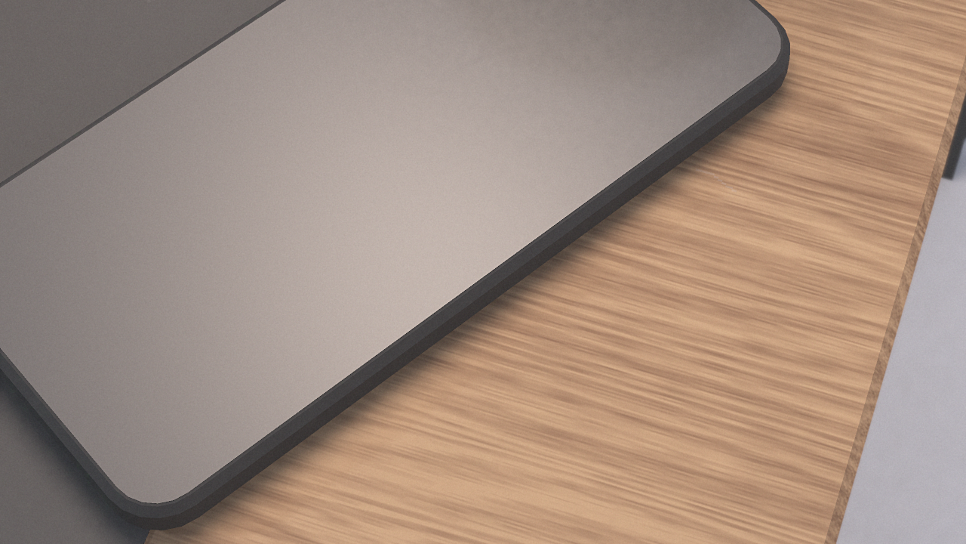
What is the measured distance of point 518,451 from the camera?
410 millimetres

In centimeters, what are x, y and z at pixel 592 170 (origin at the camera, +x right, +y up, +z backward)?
(2.0, 1.9, -43.0)

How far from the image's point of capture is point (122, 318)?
0.415 metres

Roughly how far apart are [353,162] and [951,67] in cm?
11.8

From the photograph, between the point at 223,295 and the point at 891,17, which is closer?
the point at 223,295

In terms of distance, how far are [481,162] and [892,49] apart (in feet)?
0.284

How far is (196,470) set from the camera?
399 mm

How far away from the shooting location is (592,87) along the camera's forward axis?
1.441 feet

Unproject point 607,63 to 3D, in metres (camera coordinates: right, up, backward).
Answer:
(0.024, 0.040, -0.442)

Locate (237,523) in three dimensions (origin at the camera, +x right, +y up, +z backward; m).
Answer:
(-0.043, -0.044, -0.404)

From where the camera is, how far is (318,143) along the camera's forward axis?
433 millimetres

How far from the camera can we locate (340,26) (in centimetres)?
44.7

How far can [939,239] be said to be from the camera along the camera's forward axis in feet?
3.817

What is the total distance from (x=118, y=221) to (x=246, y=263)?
0.025 meters

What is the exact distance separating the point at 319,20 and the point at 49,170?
60mm

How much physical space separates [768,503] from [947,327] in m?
0.754

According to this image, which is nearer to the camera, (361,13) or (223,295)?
(223,295)

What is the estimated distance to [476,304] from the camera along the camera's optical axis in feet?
1.377

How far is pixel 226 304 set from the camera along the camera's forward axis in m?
0.416

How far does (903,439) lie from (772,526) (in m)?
0.721
